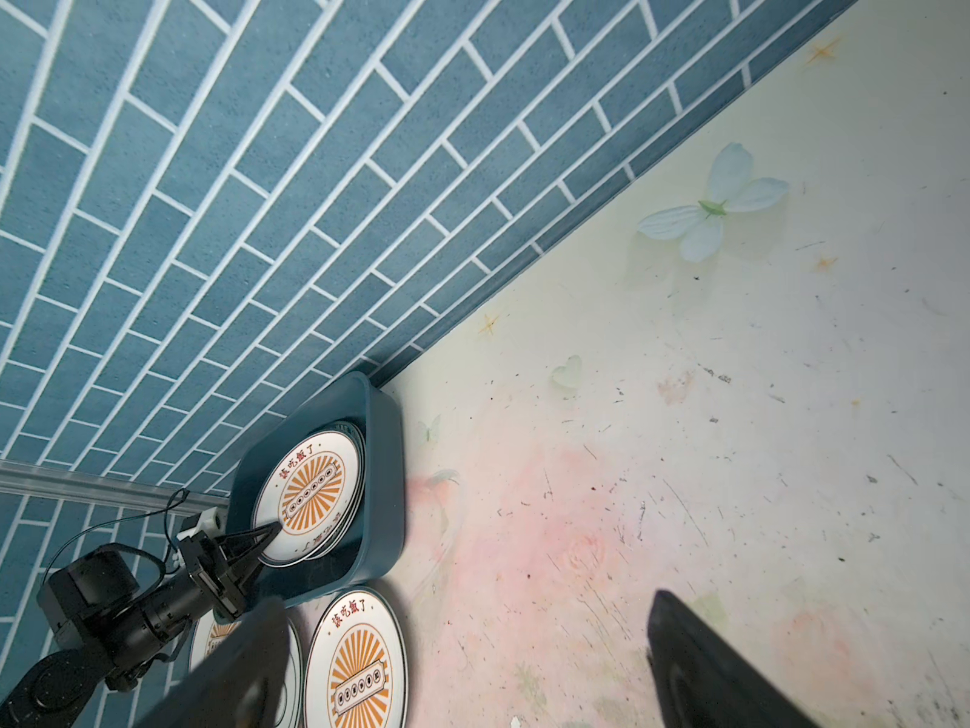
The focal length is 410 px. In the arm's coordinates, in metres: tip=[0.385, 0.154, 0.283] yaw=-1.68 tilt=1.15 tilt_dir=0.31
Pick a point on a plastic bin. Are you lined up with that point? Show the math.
Plastic bin: at (364, 554)
Spot straight below the gripper: (729, 625)
Offset right in the image ≈ -0.299 m
Offset up in the image ≈ 0.063 m
Image right, in the arm's axes = (cos(yaw), sin(yaw)) = (cos(-1.68), sin(-1.68)) = (-0.109, -0.994)
Image up, in the arm's axes = (-sin(yaw), cos(yaw)) = (0.994, -0.109)
Move = offset right × image right + offset up × image up = -0.299 × (-0.109, -0.994) + 0.063 × (0.994, -0.109) = (0.095, 0.290) m
Goal = tip + move = (0.385, 0.154) + (0.095, 0.290) = (0.480, 0.444) m
Distance to move = √(0.095² + 0.290²) = 0.305 m
Lined up (within 0.02 m)? 0.305 ≥ 0.02, so no
